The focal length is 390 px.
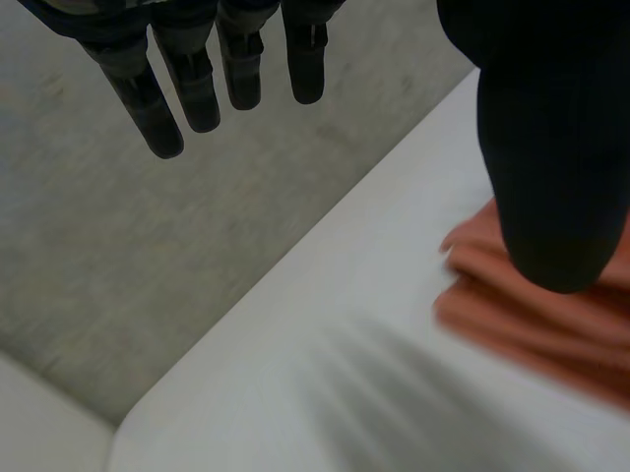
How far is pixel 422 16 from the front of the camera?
2.353 feet

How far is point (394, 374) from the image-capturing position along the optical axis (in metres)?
0.295

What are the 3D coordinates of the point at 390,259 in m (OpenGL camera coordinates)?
(0.081, -0.022, -0.422)

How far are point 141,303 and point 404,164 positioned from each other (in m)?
0.472

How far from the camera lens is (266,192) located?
0.657m

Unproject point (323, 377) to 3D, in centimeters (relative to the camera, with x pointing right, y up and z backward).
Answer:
(0.7, -12.5, -34.8)

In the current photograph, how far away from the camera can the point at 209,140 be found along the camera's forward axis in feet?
2.009

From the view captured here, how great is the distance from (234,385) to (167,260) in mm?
260

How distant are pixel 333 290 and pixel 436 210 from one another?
0.149 meters

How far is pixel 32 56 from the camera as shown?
1.703ft

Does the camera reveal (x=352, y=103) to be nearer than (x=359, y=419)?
No

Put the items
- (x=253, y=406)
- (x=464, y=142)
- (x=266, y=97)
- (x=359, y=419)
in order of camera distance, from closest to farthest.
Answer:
(x=359, y=419) < (x=253, y=406) < (x=464, y=142) < (x=266, y=97)

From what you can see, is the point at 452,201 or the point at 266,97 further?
the point at 266,97

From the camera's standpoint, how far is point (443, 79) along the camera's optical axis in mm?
751

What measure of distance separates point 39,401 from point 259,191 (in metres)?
0.436

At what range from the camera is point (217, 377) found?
49.5 centimetres

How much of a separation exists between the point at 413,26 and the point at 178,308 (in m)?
0.657

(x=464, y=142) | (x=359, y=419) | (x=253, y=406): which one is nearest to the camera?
(x=359, y=419)

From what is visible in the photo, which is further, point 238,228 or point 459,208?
point 238,228

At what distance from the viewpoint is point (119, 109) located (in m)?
0.562

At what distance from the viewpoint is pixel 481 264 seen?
316 mm

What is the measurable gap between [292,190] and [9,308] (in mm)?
456

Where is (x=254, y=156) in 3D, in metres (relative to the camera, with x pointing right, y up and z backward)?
(-0.102, 0.137, -0.641)
